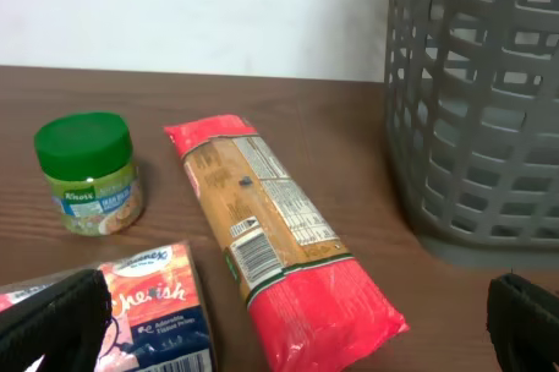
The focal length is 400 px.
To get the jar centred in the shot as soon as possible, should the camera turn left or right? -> left
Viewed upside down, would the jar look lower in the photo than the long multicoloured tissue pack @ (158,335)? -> yes
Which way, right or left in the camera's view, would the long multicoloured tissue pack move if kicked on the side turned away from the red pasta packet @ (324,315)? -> right
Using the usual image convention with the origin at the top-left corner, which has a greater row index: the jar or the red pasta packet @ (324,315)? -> the red pasta packet
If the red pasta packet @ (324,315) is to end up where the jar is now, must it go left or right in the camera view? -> left
